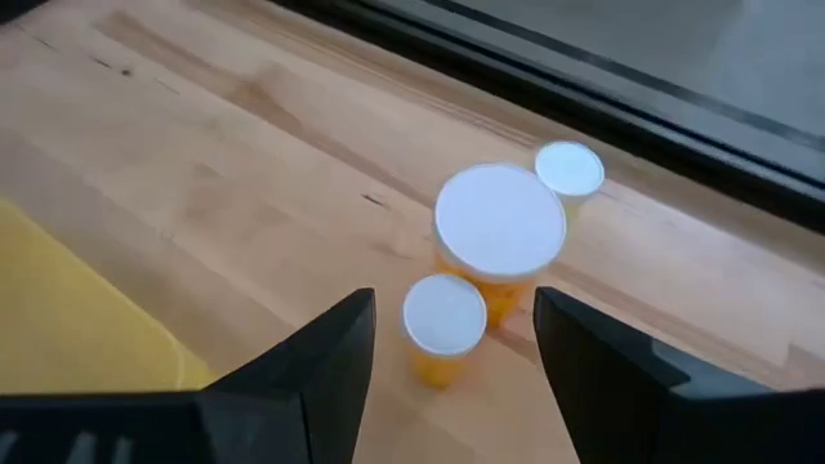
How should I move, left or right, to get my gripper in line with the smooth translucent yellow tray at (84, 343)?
Going by the photo, left.
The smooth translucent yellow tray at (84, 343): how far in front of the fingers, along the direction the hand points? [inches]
2.3in.
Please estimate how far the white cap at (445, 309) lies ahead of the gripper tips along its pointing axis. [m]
Roughly 0.019m ahead of the tips.
